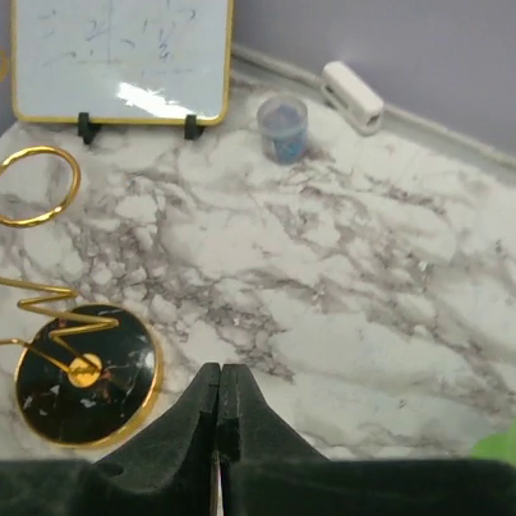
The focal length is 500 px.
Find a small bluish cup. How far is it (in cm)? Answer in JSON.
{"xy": [282, 115], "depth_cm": 57.4}
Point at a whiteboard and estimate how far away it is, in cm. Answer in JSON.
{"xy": [118, 60], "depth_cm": 63.4}
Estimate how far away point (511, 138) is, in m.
0.560
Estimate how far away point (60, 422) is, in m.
0.492
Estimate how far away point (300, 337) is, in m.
0.514
